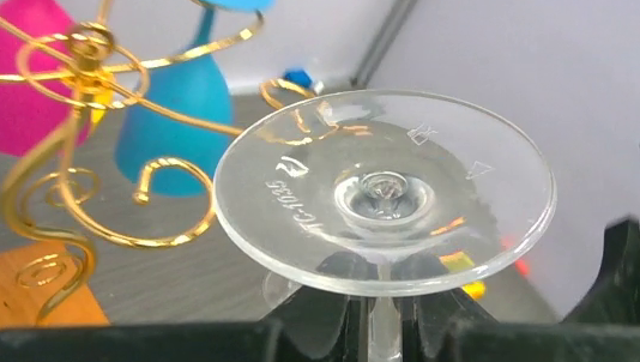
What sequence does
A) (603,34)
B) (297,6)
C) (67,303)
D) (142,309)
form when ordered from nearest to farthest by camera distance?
(67,303) < (142,309) < (603,34) < (297,6)

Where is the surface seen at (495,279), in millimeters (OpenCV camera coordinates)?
(280, 158, 795)

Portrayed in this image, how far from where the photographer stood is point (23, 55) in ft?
0.875

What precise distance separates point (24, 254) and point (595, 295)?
19.36 inches

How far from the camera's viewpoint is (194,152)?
406mm

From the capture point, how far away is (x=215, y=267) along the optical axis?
61.1 cm

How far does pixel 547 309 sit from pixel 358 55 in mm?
577

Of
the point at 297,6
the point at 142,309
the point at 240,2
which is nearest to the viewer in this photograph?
the point at 240,2

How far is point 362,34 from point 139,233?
55.9 cm

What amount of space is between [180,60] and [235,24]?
0.418 m

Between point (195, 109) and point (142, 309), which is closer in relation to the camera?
point (195, 109)

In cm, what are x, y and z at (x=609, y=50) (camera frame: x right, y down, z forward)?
(41.8, -18.9, 69.7)

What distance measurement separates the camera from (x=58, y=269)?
52.1cm

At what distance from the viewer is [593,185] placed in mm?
748

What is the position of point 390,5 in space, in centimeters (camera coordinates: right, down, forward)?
(13.0, -32.2, 93.8)

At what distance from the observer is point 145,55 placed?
2.385 ft

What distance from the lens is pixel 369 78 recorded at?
104.0 cm

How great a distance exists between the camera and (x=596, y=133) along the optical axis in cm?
73.1

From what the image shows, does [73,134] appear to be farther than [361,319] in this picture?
Yes

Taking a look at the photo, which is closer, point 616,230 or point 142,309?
point 616,230

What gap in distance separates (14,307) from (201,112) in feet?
0.836

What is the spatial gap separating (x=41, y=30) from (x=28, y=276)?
0.819 ft

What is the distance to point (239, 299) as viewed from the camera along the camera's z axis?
1.952 feet
